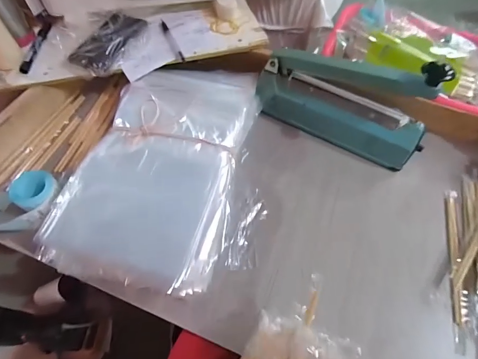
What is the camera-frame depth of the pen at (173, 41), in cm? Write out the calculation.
Edge pixels: (160, 20), (183, 62)
Real span across the view ~ 9.3 cm
Span in pixels = sqrt((183 - 160)**2 + (62 - 20)**2) = 48 px
Focal length ~ 300 px
Distance from the camera = focal length * real span / span in pixels = 300 * 9.3 / 48 = 58.1 cm
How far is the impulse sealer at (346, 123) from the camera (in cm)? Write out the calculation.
Edge pixels: (266, 62), (425, 129)
Real span across the view ~ 29.9 cm
Span in pixels = sqrt((425 - 266)**2 + (129 - 62)**2) = 173 px
Distance from the camera = focal length * real span / span in pixels = 300 * 29.9 / 173 = 51.8 cm
